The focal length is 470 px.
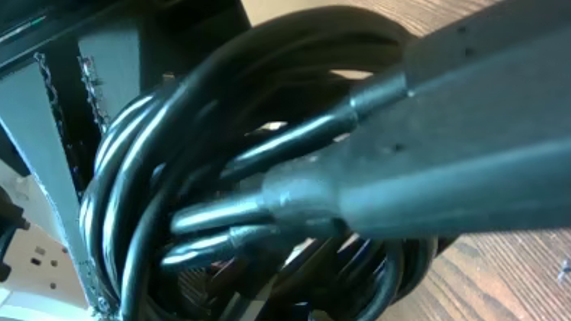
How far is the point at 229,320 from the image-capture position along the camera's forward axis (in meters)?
0.097

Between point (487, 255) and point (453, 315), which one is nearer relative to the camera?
point (487, 255)

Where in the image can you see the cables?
[204, 149]

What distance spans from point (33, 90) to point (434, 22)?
35.4cm

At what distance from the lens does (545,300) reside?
0.836ft

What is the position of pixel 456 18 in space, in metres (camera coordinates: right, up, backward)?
(0.128, 0.108, -0.372)

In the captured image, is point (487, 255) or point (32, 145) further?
point (487, 255)

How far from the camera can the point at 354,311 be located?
0.108 meters

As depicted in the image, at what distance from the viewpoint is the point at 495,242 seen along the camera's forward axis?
0.296 metres

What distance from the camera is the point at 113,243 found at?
0.256 ft

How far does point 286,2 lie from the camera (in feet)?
2.815

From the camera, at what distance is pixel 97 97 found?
0.369 ft

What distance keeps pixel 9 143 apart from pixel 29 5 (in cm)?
4.4

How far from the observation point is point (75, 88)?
12.0 centimetres

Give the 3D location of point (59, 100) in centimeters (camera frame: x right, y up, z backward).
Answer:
(-6.0, 1.6, -11.8)

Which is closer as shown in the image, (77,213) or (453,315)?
(77,213)

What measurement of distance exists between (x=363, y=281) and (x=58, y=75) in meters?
0.093

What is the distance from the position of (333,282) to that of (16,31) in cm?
11.2
